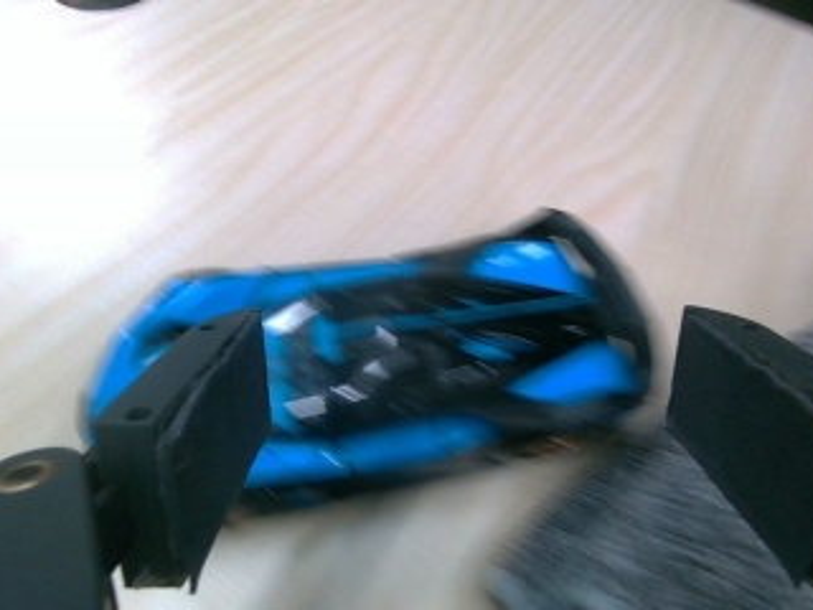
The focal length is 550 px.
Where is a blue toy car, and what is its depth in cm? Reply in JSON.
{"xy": [453, 352], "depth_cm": 14.2}
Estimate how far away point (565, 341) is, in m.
0.15
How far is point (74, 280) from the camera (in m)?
0.18
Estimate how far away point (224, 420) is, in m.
0.08
